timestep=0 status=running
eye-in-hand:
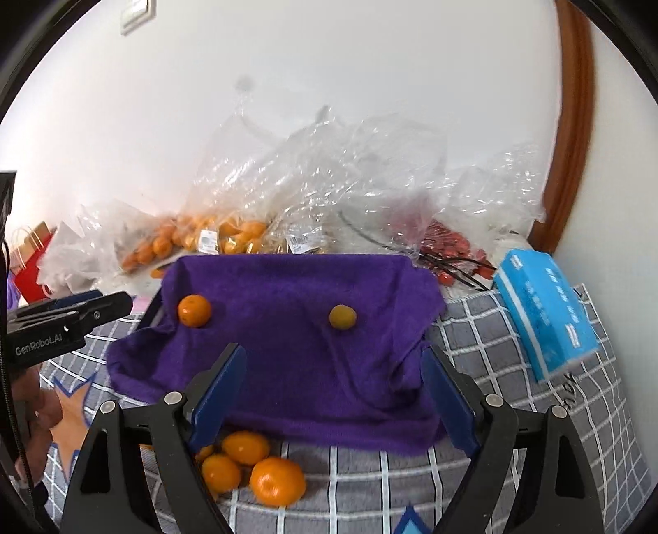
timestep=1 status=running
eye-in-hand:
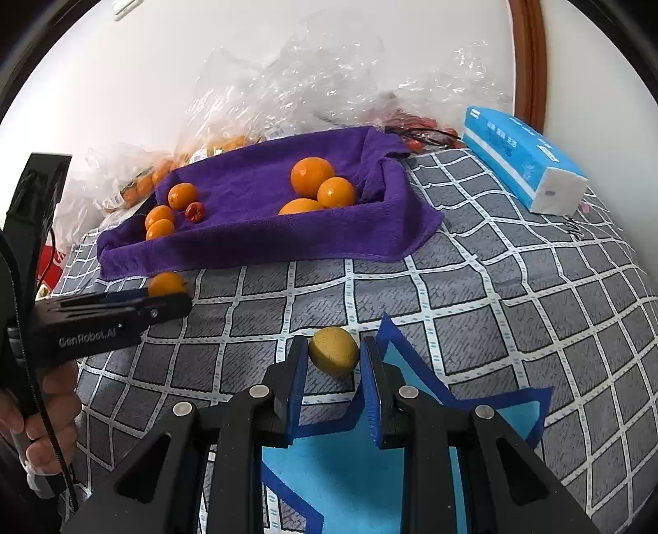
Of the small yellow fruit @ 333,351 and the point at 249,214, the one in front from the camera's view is the small yellow fruit @ 333,351.
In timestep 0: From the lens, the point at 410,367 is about 20.8 cm away.
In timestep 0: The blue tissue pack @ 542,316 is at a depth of 19.5 cm.
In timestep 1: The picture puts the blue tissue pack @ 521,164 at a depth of 17.3 cm.
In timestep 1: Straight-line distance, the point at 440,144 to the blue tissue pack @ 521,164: 13.9 cm.
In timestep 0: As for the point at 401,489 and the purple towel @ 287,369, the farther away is the purple towel @ 287,369.
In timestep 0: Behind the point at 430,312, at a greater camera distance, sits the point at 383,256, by 6.2 cm.
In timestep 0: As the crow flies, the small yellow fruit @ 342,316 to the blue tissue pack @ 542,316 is 21.7 cm.
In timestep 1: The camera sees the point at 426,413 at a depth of 6.4 cm.
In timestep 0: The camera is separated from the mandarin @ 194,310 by 26.1 cm.
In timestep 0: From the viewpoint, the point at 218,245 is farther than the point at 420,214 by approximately 7.8 cm.
